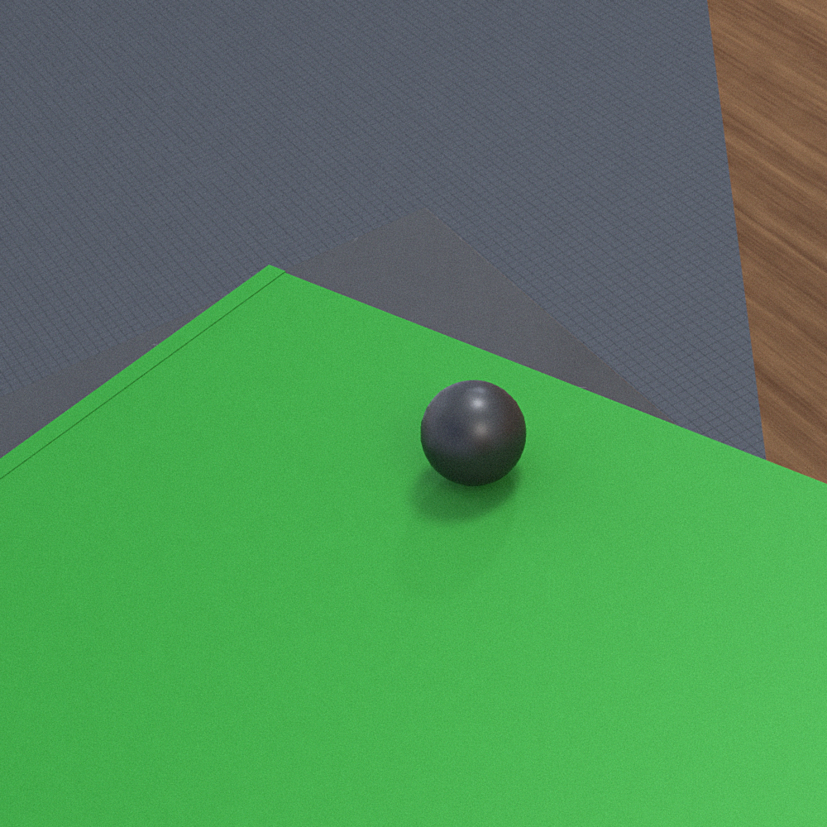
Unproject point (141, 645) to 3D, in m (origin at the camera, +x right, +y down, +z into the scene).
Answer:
(-0.099, 0.084, 0.801)

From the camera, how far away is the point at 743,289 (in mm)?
2754

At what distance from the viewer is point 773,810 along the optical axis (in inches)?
26.84

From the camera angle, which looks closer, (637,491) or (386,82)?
(637,491)

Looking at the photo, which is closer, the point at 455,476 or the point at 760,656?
the point at 760,656

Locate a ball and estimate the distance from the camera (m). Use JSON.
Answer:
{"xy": [473, 432], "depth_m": 0.809}

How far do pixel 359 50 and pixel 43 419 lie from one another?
220.5 cm

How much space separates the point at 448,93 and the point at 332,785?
2.64 meters

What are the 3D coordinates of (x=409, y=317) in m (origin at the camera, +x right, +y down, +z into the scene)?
(-0.002, -0.059, 1.347)

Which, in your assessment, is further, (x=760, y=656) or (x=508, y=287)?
(x=508, y=287)

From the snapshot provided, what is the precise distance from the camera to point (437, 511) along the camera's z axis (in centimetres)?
82.8

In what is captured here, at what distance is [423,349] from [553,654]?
19.7cm

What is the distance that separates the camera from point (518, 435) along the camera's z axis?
2.681 feet

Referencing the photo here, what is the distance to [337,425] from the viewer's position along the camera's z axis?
2.897 ft

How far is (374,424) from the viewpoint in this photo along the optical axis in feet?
2.88

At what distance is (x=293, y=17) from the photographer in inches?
141.67

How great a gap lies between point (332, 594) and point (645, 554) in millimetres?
114

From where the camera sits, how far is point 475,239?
9.729 ft
